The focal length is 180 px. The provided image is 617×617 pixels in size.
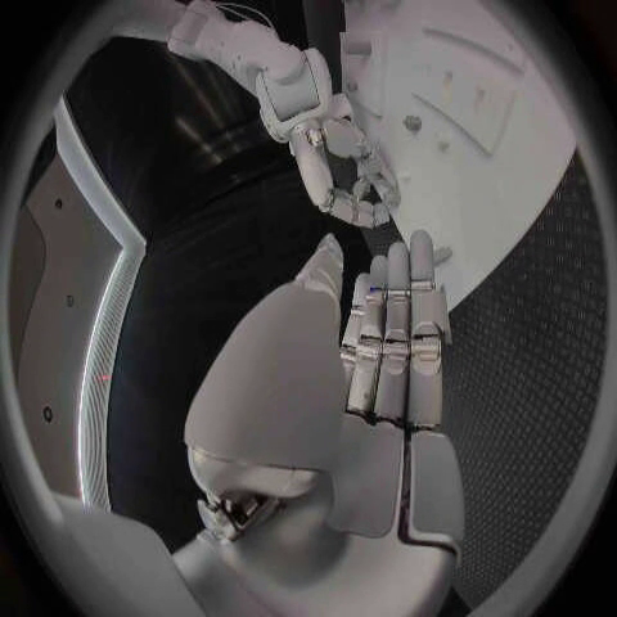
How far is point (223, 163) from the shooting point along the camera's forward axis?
1240mm

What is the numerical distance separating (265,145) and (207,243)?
818mm

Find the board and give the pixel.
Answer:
[482,77]

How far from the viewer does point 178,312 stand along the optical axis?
3.106ft

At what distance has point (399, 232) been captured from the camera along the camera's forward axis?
0.898ft

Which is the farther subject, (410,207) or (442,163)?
(410,207)

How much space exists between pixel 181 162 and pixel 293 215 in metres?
1.143

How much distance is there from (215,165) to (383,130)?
1.615 metres

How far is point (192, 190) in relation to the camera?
1325 millimetres

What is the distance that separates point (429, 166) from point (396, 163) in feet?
0.184

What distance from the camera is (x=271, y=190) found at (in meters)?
1.329

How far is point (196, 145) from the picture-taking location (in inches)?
40.22

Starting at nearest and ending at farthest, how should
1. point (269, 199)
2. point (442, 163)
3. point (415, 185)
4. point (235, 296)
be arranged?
point (442, 163) → point (415, 185) → point (235, 296) → point (269, 199)

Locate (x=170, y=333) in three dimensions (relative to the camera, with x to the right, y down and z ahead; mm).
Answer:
(-894, 125, 890)

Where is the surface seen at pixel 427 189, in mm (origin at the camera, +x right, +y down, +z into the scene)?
(145, -119, 170)

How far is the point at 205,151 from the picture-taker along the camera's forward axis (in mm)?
1087

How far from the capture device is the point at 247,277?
972 millimetres

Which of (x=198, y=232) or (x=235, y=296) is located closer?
(x=235, y=296)
